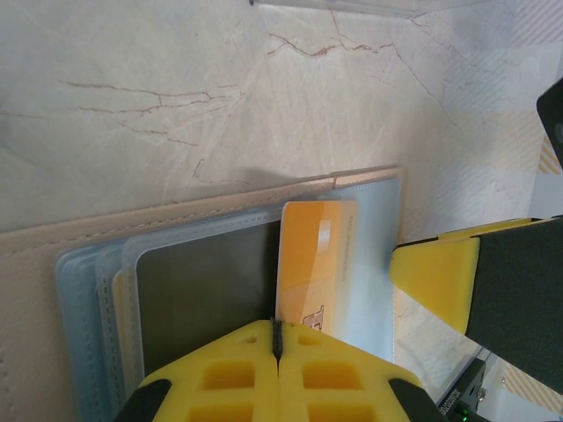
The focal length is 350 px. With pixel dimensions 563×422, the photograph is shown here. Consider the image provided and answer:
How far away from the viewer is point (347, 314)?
0.476ft

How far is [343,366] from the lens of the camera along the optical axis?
6.9cm

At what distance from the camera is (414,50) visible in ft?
0.497

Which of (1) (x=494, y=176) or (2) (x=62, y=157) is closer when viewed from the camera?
(2) (x=62, y=157)

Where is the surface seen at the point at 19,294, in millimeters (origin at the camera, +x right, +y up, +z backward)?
(-47, -15, -62)

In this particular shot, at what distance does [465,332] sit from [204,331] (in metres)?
0.092

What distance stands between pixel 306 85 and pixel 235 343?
3.04 inches

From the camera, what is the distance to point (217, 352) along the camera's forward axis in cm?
7.2

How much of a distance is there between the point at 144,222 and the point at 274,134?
45mm

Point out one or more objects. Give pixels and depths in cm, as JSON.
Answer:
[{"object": "orange credit card", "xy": [316, 265], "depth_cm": 11.3}, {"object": "opened card holder", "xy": [40, 291], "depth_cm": 6.4}, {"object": "dark panel", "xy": [203, 291], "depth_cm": 9.2}]

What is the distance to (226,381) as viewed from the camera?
7.0cm

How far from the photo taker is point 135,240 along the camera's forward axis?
7.7 centimetres

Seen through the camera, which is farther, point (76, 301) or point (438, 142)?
point (438, 142)

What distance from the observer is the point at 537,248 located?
0.113 meters

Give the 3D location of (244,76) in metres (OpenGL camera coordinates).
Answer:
(-0.008, 0.035, -0.090)

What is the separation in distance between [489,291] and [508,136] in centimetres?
24.1

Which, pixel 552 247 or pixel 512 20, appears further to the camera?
pixel 512 20

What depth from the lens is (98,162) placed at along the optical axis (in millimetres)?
68
